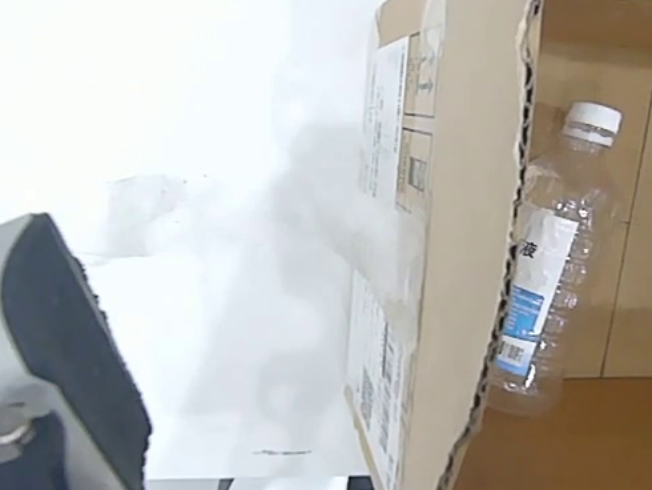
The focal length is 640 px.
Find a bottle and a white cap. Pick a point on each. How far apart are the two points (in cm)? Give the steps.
Bottle: at (568, 200), depth ~ 35.1 cm
White cap: at (592, 121), depth ~ 35.3 cm
Gap across the image ~ 4.6 cm
Depth gap = 35.3 - 35.1 = 0.2 cm
Total distance = sqrt(gap across the image**2 + depth gap**2) = sqrt(4.6**2 + 0.2**2) = 4.6 cm
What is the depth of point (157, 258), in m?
0.37
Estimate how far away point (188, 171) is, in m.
0.36
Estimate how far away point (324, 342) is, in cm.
40.1
